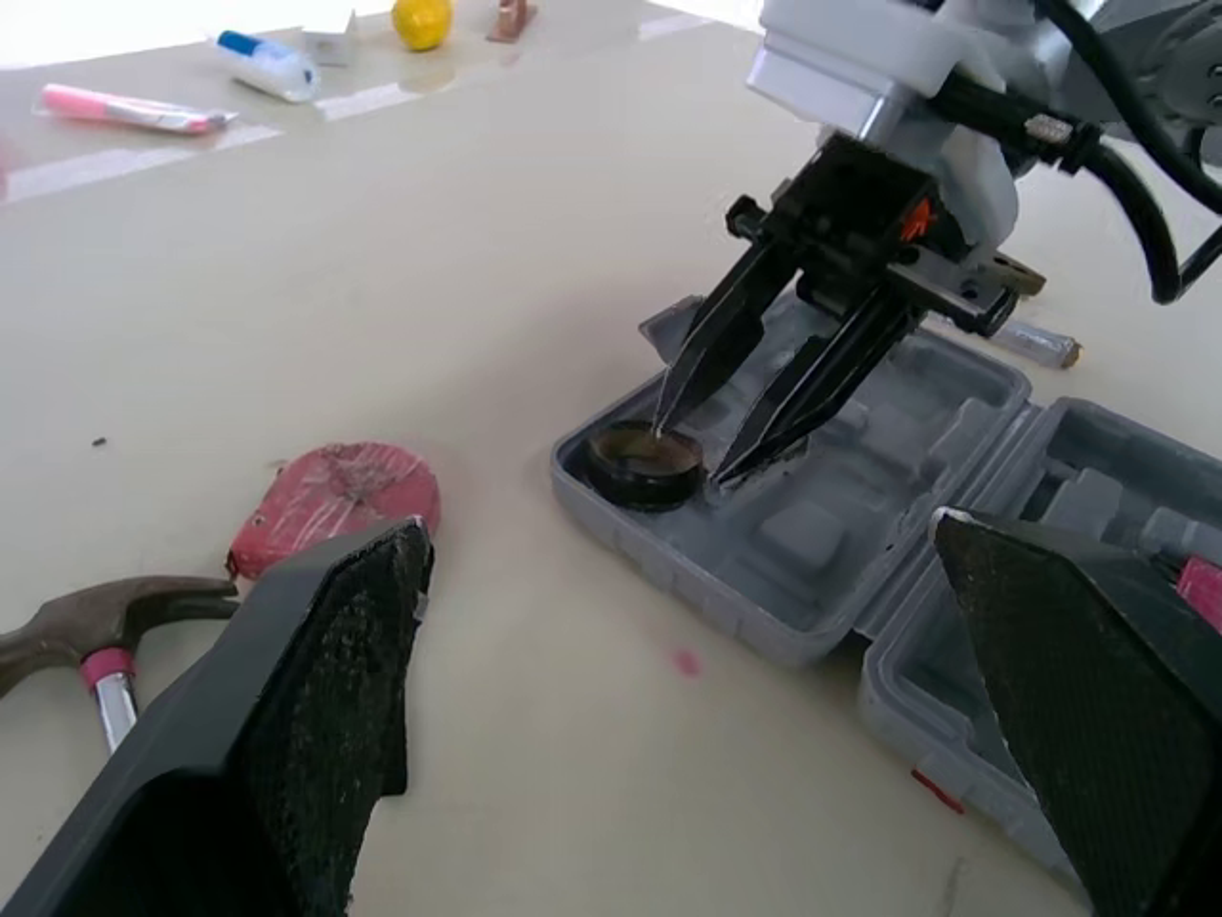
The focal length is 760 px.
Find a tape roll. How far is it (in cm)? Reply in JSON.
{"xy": [648, 461], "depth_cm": 26.2}
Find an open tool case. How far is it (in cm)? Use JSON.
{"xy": [821, 554], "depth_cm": 24.7}
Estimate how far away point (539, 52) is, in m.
0.673
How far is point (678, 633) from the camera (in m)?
0.227
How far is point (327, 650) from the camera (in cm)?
7.0
